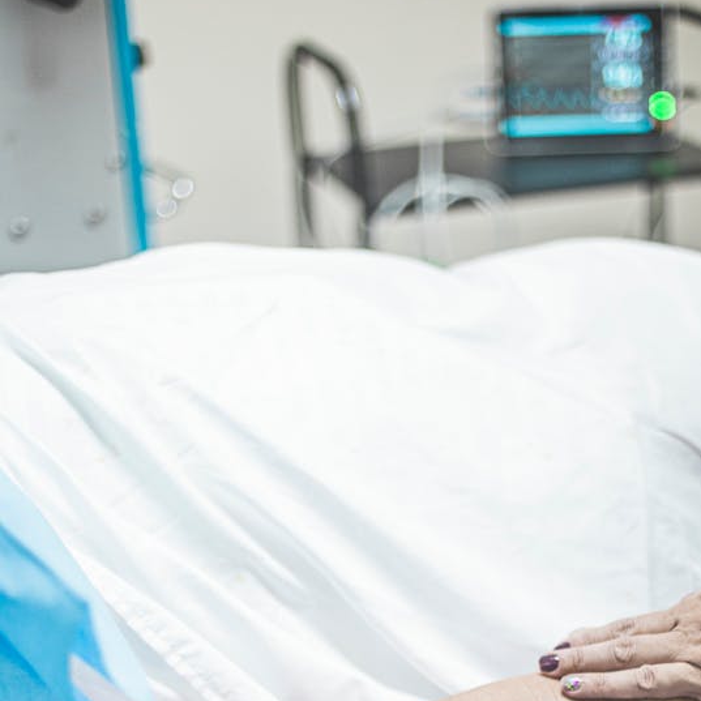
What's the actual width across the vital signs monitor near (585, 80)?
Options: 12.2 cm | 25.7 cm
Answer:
25.7 cm
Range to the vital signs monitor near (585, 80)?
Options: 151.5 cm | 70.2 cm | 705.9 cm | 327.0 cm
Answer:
327.0 cm
